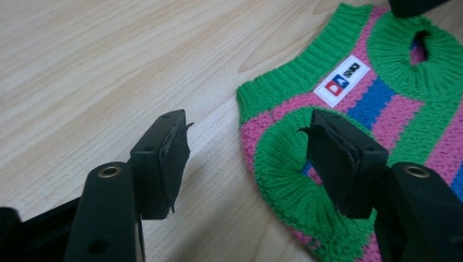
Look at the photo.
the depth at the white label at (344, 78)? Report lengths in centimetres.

13.8 centimetres

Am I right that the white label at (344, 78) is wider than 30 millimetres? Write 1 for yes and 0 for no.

0

